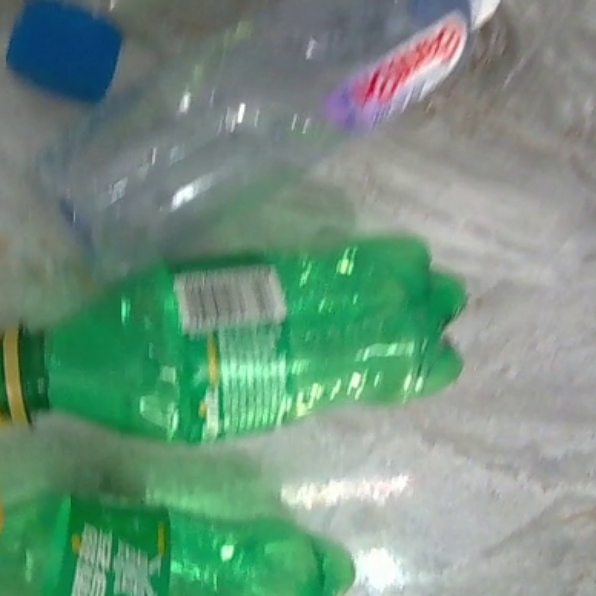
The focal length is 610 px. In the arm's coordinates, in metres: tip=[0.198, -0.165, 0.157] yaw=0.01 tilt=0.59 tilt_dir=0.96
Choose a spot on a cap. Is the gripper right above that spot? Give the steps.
Cap: pixel (63, 49)
Where the gripper would land: (190, 403)
Offset right in the image ≈ -0.035 m
Offset up in the image ≈ 0.101 m
Image right, in the arm's axes = (cos(yaw), sin(yaw)) = (cos(0.01), sin(0.01)) = (1.000, 0.010)
Image up, in the arm's axes = (-sin(yaw), cos(yaw)) = (-0.010, 1.000)
Move = offset right × image right + offset up × image up = -0.035 × (1.000, 0.010) + 0.101 × (-0.010, 1.000) = (-0.036, 0.101) m
Goal = tip + move = (0.198, -0.165) + (-0.036, 0.101) = (0.162, -0.064) m
Distance to move = √((-0.036)² + 0.101²) = 0.107 m
Lined up (within 0.02 m)? 0.107 ≥ 0.02, so no
